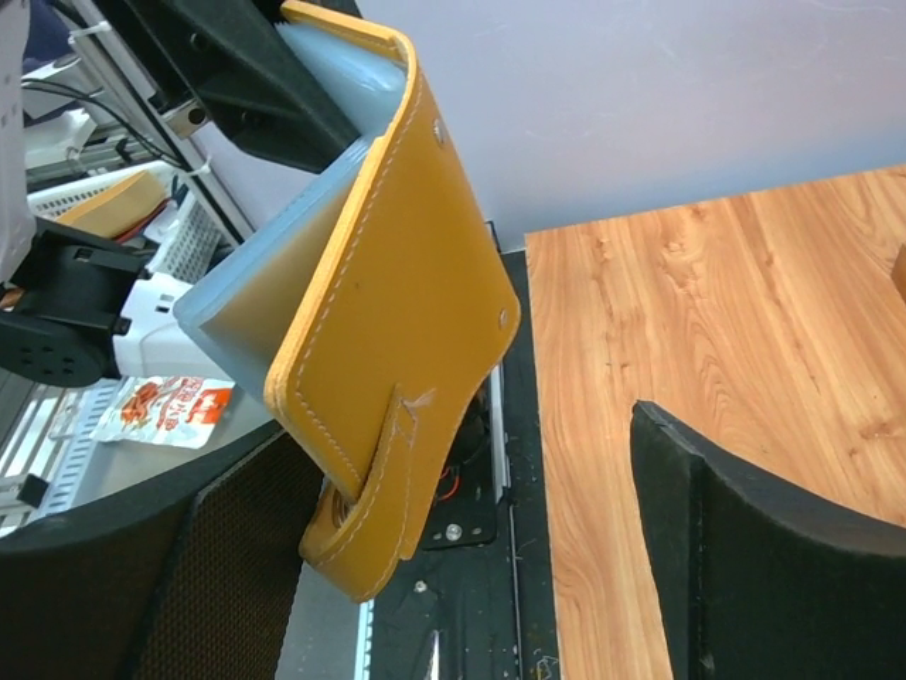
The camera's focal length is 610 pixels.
Does reaching the yellow cover at pixel (x=395, y=346) mean moving the hand left or right?
left
